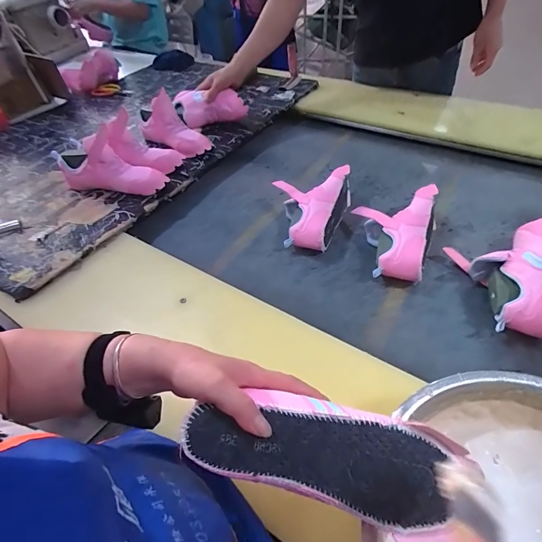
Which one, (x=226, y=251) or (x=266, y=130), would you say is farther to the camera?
(x=266, y=130)

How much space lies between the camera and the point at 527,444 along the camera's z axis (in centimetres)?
40.8

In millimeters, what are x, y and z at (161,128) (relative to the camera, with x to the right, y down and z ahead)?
(-315, -413, 972)

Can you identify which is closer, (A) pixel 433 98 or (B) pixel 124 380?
(B) pixel 124 380

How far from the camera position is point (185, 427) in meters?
0.302

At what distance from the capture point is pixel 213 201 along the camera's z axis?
2.961 ft

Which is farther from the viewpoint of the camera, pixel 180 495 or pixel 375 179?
pixel 375 179

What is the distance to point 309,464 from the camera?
29.1 cm

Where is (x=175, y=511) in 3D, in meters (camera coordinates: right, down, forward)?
(-0.085, 0.213, 0.298)

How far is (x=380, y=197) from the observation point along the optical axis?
0.877m

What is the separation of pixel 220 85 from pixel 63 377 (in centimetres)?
96.5

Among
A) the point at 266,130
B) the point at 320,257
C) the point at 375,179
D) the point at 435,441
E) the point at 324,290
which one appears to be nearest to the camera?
the point at 435,441

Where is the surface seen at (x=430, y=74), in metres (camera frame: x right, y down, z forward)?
(0.539, -0.661, 1.134)

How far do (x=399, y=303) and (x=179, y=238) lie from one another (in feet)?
1.686

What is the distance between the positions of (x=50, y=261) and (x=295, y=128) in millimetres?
831

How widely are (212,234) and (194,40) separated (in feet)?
6.659

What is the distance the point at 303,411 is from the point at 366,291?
0.411 metres

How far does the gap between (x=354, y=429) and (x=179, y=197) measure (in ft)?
2.576

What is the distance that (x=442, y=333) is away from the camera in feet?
1.967

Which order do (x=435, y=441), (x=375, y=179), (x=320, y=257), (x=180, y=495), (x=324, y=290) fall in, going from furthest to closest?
(x=375, y=179) → (x=320, y=257) → (x=324, y=290) → (x=180, y=495) → (x=435, y=441)

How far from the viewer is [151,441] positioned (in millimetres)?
426

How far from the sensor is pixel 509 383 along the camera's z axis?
39.2cm

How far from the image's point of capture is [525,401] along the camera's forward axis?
39.6 cm
